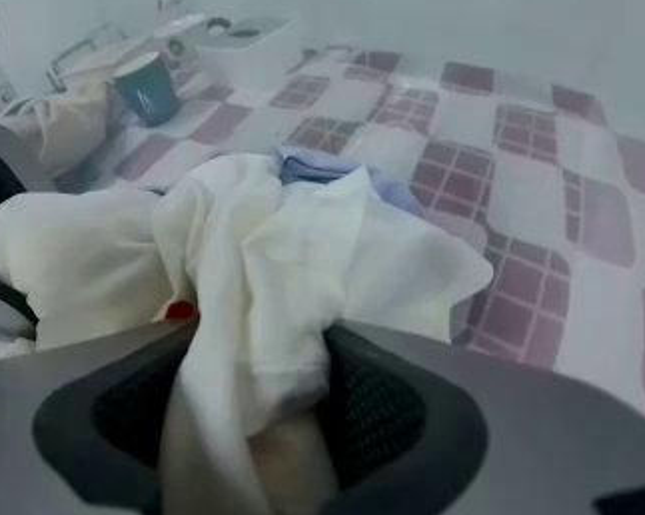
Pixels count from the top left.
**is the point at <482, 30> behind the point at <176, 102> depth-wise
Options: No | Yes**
No

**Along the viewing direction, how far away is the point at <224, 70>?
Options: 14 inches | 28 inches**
14 inches

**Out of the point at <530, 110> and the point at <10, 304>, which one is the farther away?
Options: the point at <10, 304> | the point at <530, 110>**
the point at <530, 110>

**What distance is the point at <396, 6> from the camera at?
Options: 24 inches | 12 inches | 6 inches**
12 inches

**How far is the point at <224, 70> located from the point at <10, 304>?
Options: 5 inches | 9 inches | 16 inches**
16 inches

